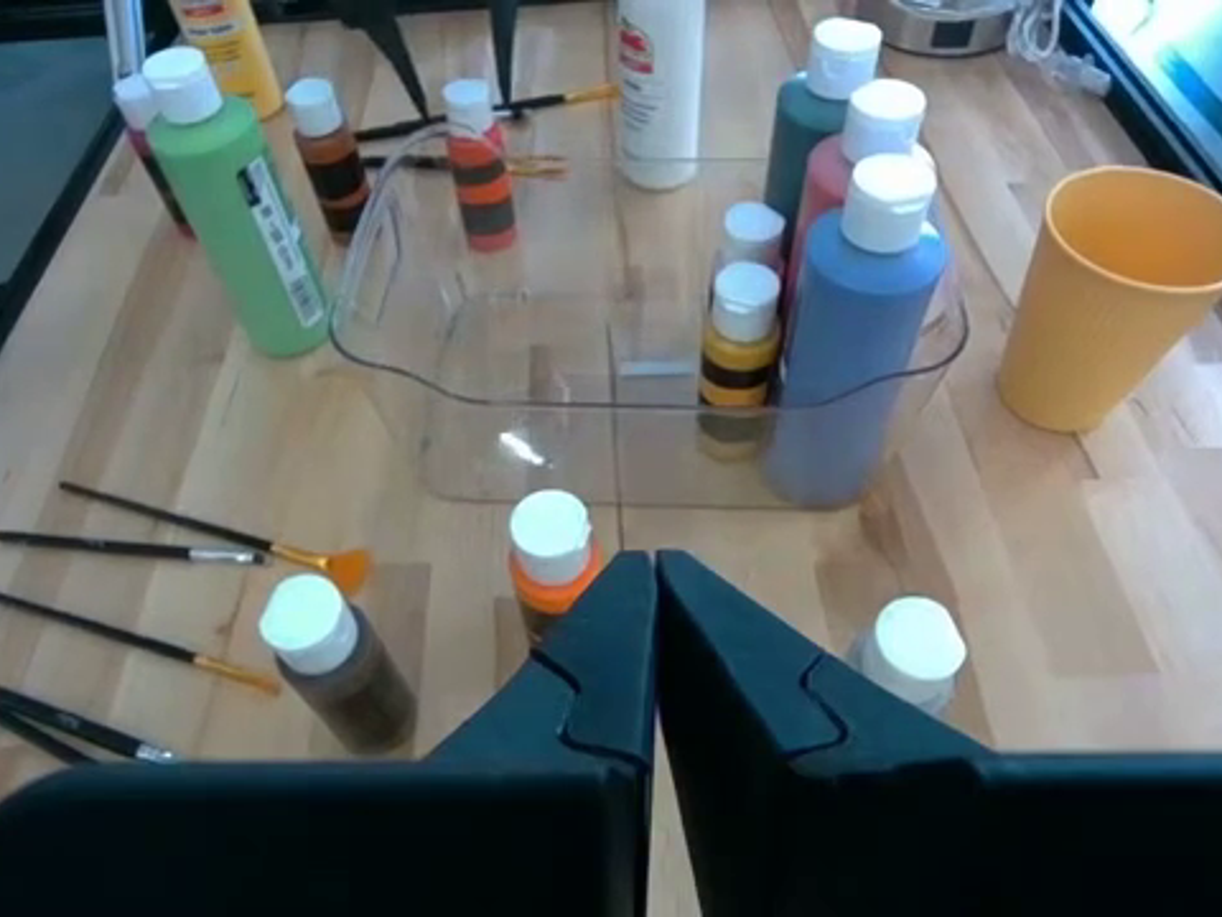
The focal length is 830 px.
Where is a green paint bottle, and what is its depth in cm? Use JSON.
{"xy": [204, 136], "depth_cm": 36.6}
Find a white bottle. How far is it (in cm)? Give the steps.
Pixel: (663, 149)
Edges: (622, 95), (701, 95)
Apparent span = 701 - 622 = 79 px
True span ~ 4.8 cm
Depth = focal length * true span / apparent span = 830 * 4.8 / 79 = 50.4 cm
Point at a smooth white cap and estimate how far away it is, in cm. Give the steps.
Pixel: (306, 622)
Edges: (276, 590), (344, 659)
Apparent span = sqrt((344 - 276)**2 + (659 - 590)**2) = 97 px
True span ~ 3.1 cm
Depth = focal length * true span / apparent span = 830 * 3.1 / 97 = 26.5 cm
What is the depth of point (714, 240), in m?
0.511
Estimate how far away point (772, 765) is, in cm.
6.3
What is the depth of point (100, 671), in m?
0.362
